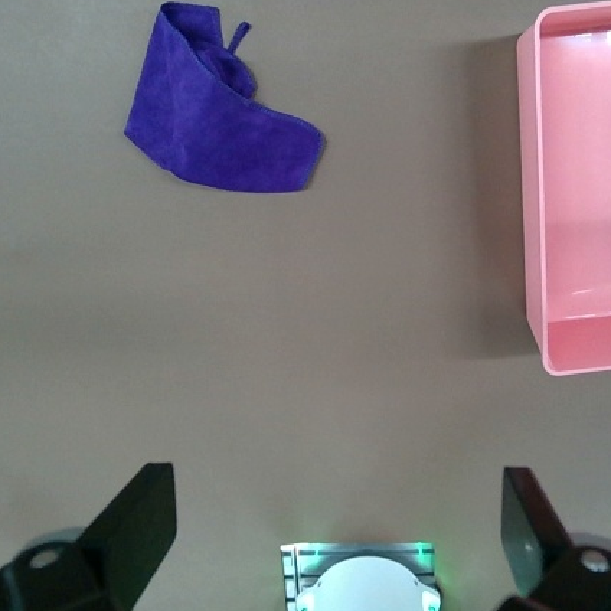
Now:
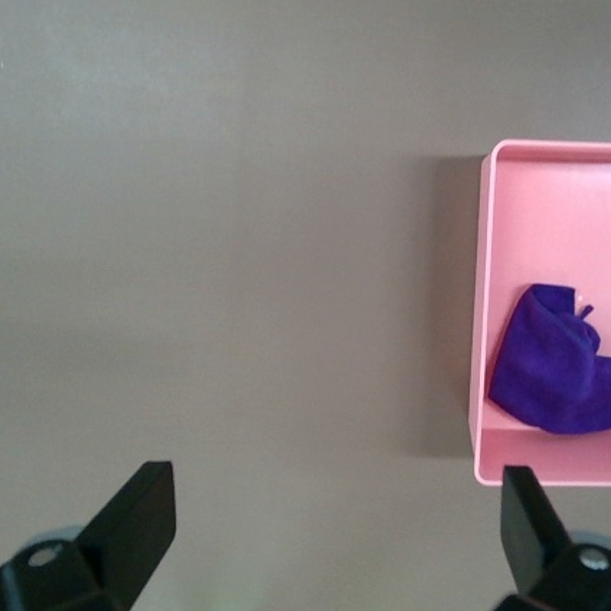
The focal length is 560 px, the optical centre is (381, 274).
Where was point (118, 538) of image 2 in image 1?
on the gripper
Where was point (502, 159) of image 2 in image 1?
[544, 30]
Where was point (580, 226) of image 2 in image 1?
out of view
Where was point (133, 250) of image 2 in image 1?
[163, 186]
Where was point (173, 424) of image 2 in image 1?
[232, 356]
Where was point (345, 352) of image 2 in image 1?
[394, 263]
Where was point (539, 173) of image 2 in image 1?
[580, 46]
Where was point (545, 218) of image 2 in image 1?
[590, 94]
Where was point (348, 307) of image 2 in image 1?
[391, 217]
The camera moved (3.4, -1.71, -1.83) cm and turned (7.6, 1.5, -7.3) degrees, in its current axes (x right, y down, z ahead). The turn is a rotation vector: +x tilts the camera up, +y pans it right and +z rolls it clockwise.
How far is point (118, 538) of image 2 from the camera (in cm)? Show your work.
In image 1: it moves with the camera, so can't triangulate
Estimated depth ~ 11.7 cm
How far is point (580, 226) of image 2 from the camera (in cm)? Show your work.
In image 1: out of view, so can't triangulate
Estimated depth ~ 58.7 cm
